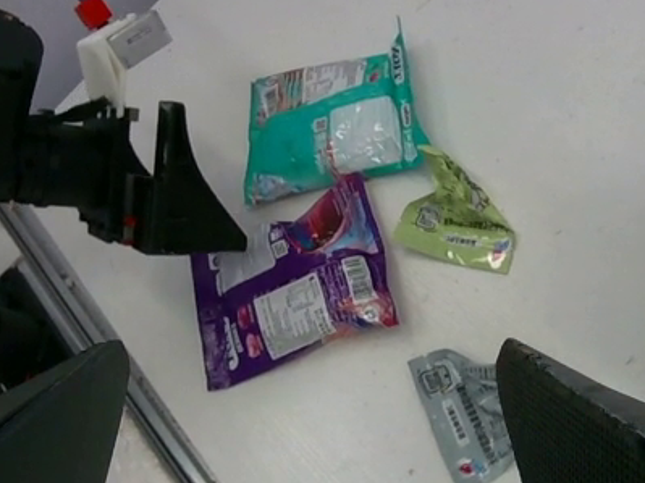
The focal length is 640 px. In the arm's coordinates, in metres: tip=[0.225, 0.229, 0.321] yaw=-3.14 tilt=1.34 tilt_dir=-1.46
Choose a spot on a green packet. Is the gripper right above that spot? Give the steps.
Green packet: at (453, 225)
Going straight down, the gripper lands at: (503, 479)
Offset right in the image ~ -0.014 m
Offset up in the image ~ 0.185 m
Image right, in the arm's axes = (cos(yaw), sin(yaw)) = (cos(-3.14), sin(-3.14)) = (-1.000, -0.002)
Image up, in the arm's axes = (-sin(yaw), cos(yaw)) = (0.002, -1.000)
Move = offset right * image right + offset up * image up = -0.014 * (-1.000, -0.002) + 0.185 * (0.002, -1.000) = (0.014, -0.185) m
Goal = tip + move = (0.225, 0.229) + (0.014, -0.185) = (0.239, 0.044) m
Length of the move = sqrt(0.014**2 + (-0.185)**2) = 0.186 m
Lined up (within 0.02 m)? 0.186 >= 0.02, so no
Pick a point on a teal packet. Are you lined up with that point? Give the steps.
Teal packet: at (330, 120)
Going straight down, the gripper lands at: (503, 479)
Offset right in the image ~ -0.102 m
Offset up in the image ~ 0.288 m
Image right, in the arm's axes = (cos(yaw), sin(yaw)) = (cos(-3.14), sin(-3.14)) = (-1.000, -0.002)
Image up, in the arm's axes = (-sin(yaw), cos(yaw)) = (0.002, -1.000)
Move = offset right * image right + offset up * image up = -0.102 * (-1.000, -0.002) + 0.288 * (0.002, -1.000) = (0.103, -0.288) m
Goal = tip + move = (0.225, 0.229) + (0.103, -0.288) = (0.328, -0.059) m
Length of the move = sqrt(0.103**2 + (-0.288)**2) = 0.306 m
Lined up (within 0.02 m)? 0.306 >= 0.02, so no
